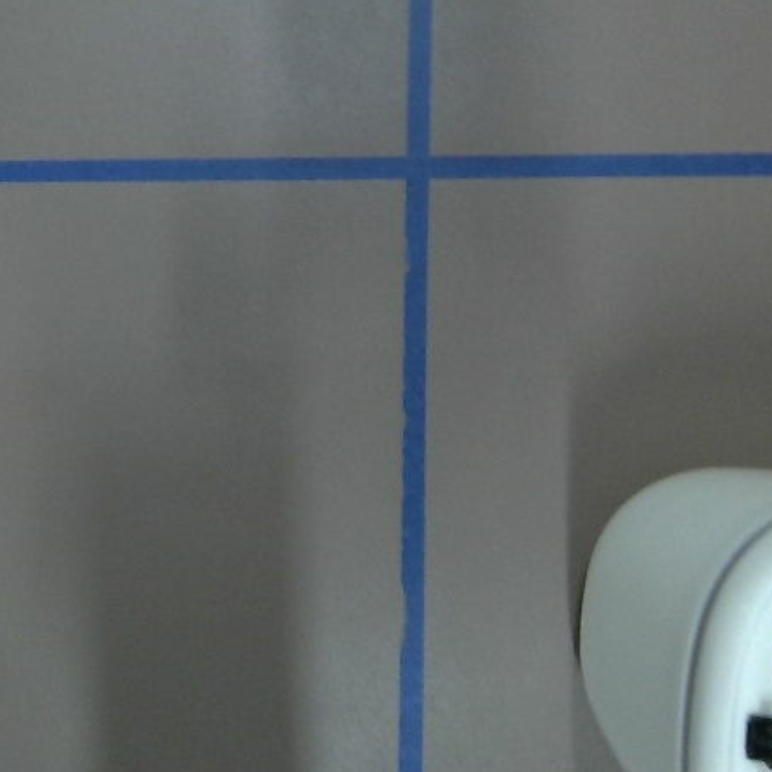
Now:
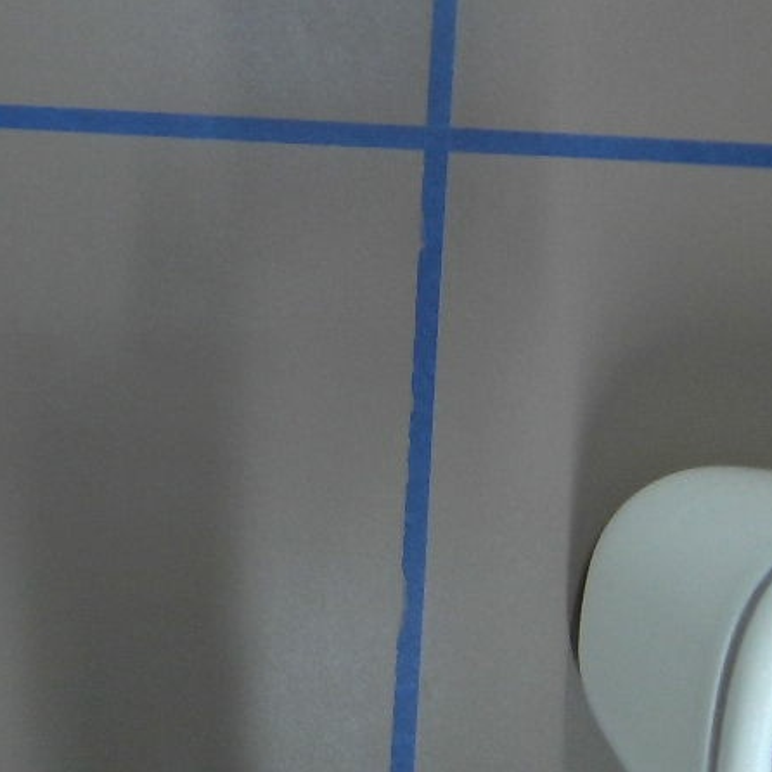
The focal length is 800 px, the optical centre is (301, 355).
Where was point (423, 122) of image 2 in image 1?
[403, 152]
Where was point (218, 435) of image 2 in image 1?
[220, 458]
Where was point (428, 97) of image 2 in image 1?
[407, 129]
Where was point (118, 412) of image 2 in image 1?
[125, 439]
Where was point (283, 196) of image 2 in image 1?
[273, 229]
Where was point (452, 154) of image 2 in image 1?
[433, 181]
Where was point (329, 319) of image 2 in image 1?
[322, 343]
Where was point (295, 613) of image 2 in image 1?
[299, 629]
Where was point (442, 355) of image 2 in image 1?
[431, 373]
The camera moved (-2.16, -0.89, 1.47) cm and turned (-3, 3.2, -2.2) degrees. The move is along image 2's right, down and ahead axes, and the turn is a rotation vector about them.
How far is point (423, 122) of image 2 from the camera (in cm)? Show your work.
In image 1: (403, 152)
Lens distortion: small
Without the rotation = (403, 152) rotated by (3, -3.2, 2.2) degrees = (368, 111)
Shift in x = 368 - 423 = -55 px
Pixels from centre = 368 - 301 = 67 px
Depth = (focal length * move right - pixels from centre * move ahead) / shift = (800 * (-2.16) - 67 * 1.47) / (-55) = (-1728 - 98.49) / (-55) = -1826.49 / (-55) = 33.2 cm
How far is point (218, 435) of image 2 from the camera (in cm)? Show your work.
In image 1: (220, 458)
Lens distortion: small
Without the rotation = (220, 458) rotated by (3, -3.2, 2.2) degrees = (172, 412)
Shift in x = 172 - 218 = -46 px
Pixels from centre = 172 - 301 = -129 px
Depth = (focal length * move right - pixels from centre * move ahead) / shift = (800 * (-2.16) - (-129) * 1.47) / (-46) = (-1728 - (-189.63)) / (-46) = -1538.37 / (-46) = 33.4 cm
